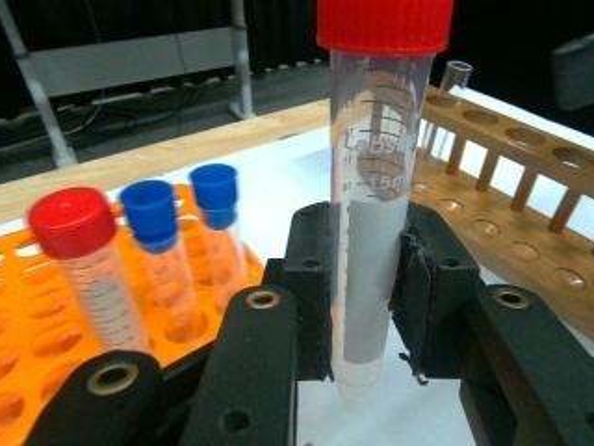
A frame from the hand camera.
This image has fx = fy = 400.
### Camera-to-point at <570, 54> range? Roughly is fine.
149 mm.

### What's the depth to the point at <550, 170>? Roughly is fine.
It's about 203 mm away.

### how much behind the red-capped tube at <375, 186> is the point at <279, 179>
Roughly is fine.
By about 278 mm.

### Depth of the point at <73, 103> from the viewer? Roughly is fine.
I'd estimate 1893 mm.

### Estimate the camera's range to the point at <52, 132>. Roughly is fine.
Close to 1466 mm.

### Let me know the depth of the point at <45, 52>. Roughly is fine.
Estimated at 1363 mm.

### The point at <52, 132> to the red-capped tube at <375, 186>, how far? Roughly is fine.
approx 1674 mm

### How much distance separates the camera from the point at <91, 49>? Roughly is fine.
About 1426 mm.

